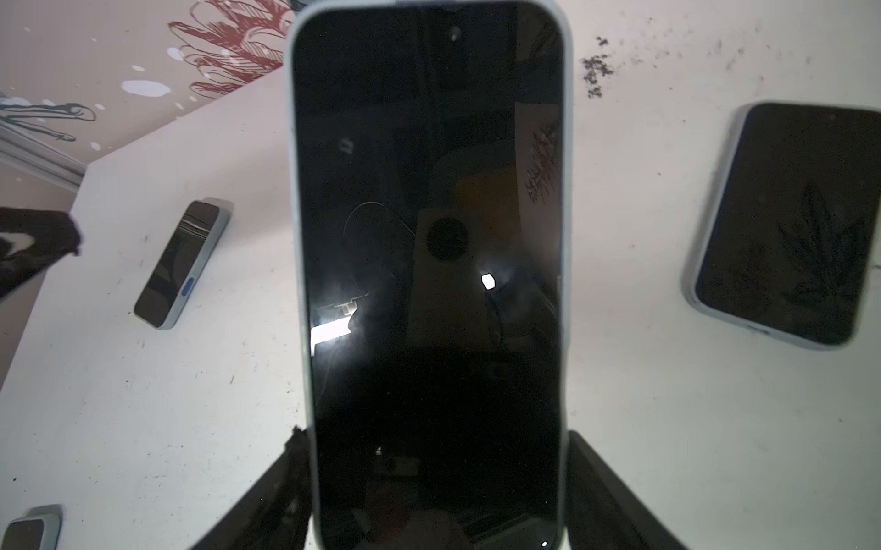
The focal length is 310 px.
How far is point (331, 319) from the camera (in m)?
0.082
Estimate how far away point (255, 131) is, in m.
0.429
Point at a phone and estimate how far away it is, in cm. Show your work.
Location: (432, 90)
Edge pixels: (299, 275), (567, 273)
Apparent span = √((567 - 299)² + (275 - 273)²) = 268 px
Physical span ≈ 7.0 cm
Depth = focal length · physical span / apparent span = 310 · 7.0 / 268 = 8.1 cm
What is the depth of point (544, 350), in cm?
8.4
